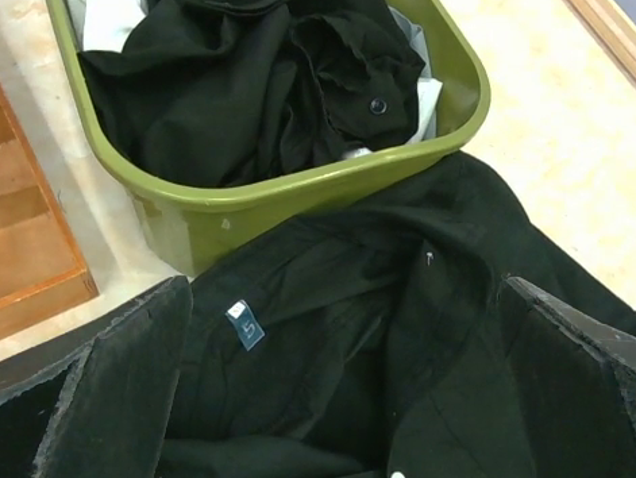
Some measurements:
[request] What's the depth to the spot at <239, 37>?
[A] 0.237 meters
[B] 0.109 meters
[C] 0.161 meters
[D] 0.349 meters
[reply] [D]
[request] Tell me the distance from the viewpoint to the spot at <303, 442>.
[A] 0.320 meters
[B] 2.266 meters
[C] 1.180 meters
[D] 0.614 meters
[reply] [A]
[request] Compute the norm of the vector from the spot at <269, 297> to the spot at <303, 442>.
[A] 0.050 meters
[B] 0.101 meters
[reply] [B]
[request] Identify whichever of the spot at <393, 347> and the spot at <501, 189> lies farther from the camera.
[A] the spot at <393, 347>
[B] the spot at <501, 189>
[reply] [B]
[request] Estimate how far from the lens the spot at <242, 142> is.
[A] 0.330 meters
[B] 0.968 meters
[C] 0.565 meters
[reply] [A]
[request] Estimate the camera's range to the spot at <323, 440>.
[A] 0.469 meters
[B] 0.236 meters
[C] 0.332 meters
[reply] [C]
[request] Depth to the spot at <269, 297>, please.
[A] 0.123 meters
[B] 0.374 meters
[C] 0.258 meters
[D] 0.178 meters
[reply] [B]
